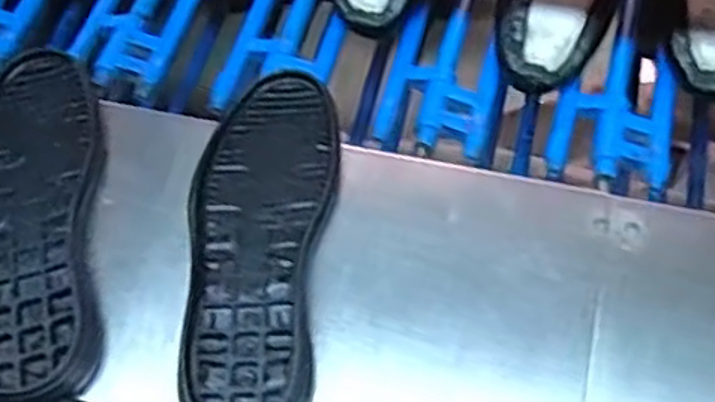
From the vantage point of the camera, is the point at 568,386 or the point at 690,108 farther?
the point at 690,108

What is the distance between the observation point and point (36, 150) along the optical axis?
2.159 ft

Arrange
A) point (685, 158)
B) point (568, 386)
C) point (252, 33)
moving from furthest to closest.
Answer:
point (685, 158)
point (252, 33)
point (568, 386)

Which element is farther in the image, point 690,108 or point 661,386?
point 690,108

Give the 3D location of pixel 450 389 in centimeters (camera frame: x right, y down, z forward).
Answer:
(6.0, 12.1, 55.2)

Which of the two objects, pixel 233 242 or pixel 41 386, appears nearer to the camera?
pixel 41 386

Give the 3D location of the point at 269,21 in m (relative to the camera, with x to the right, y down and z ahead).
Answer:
(-0.080, -0.161, 0.780)

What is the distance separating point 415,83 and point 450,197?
5.73 inches

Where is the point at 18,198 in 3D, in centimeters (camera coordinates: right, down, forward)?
(-24.6, -0.2, 63.4)

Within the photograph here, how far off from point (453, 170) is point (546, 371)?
0.542 feet

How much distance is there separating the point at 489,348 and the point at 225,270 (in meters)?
0.187

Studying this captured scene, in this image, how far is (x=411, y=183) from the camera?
25.03 inches

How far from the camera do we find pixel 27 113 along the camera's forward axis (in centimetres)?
67.3

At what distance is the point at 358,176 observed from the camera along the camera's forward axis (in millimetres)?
641

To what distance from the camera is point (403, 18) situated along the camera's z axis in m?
0.769

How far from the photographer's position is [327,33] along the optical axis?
76.9 cm

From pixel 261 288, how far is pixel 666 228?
0.287 meters

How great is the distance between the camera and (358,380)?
0.557 m

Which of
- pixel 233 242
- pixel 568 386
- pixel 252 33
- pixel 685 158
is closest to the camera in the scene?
pixel 568 386

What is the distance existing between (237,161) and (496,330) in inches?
9.04

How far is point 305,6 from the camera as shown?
787 millimetres

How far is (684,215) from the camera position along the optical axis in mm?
609

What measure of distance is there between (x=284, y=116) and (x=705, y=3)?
347mm
